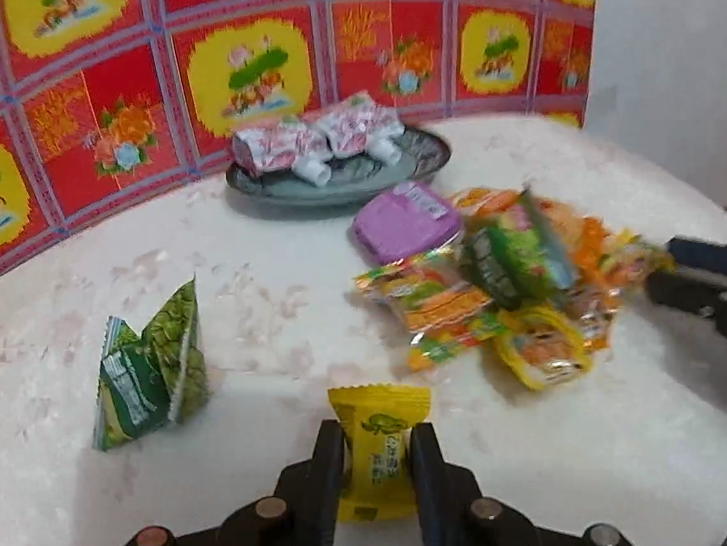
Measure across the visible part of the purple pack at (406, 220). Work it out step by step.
Real size ≈ 4.9 cm
Edges: (363, 245), (444, 200)
Size in the image = sqrt((444 - 363)^2 + (245 - 200)^2) = 93 px
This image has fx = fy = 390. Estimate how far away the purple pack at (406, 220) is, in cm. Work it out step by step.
Depth = focal length * real size / size in the image = 390 * 4.9 / 93 = 20.5 cm
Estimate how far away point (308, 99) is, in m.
0.33
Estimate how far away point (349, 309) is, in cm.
18.3
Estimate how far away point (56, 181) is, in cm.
25.2
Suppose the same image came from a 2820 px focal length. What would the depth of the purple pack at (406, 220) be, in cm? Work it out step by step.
Depth = focal length * real size / size in the image = 2820 * 4.9 / 93 = 148.6 cm
